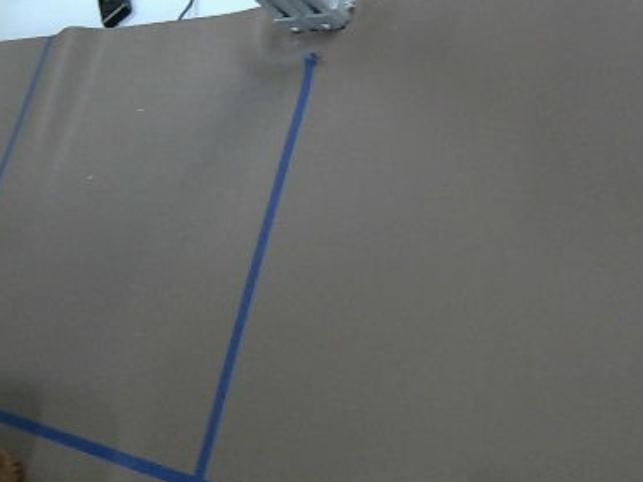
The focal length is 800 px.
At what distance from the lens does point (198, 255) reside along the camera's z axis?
26.74 inches

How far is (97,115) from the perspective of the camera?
81.5 centimetres

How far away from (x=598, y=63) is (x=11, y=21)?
983 mm

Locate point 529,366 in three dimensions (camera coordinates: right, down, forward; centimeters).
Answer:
(12.9, 7.8, 49.5)

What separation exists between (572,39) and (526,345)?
218 millimetres

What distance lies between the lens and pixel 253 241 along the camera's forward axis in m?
0.650

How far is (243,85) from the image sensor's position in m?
0.713

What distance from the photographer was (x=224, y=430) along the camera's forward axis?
60.9cm

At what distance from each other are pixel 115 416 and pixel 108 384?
0.100 feet

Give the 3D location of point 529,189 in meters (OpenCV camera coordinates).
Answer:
(0.140, -0.034, 0.531)

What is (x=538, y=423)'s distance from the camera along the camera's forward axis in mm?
482

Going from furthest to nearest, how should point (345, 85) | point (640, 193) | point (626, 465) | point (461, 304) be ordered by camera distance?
point (345, 85) > point (461, 304) > point (640, 193) > point (626, 465)

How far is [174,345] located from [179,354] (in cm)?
1.0

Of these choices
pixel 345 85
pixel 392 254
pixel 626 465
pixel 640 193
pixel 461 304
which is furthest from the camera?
pixel 345 85

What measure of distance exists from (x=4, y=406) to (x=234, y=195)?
0.966ft

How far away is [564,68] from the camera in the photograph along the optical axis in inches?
21.41

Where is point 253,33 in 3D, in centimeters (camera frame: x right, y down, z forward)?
(-6.2, -19.0, 72.8)

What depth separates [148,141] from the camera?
76.0 centimetres

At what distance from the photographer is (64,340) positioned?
0.735 m

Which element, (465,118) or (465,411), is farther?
(465,118)

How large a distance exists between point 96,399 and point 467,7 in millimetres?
442

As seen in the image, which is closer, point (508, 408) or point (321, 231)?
point (508, 408)
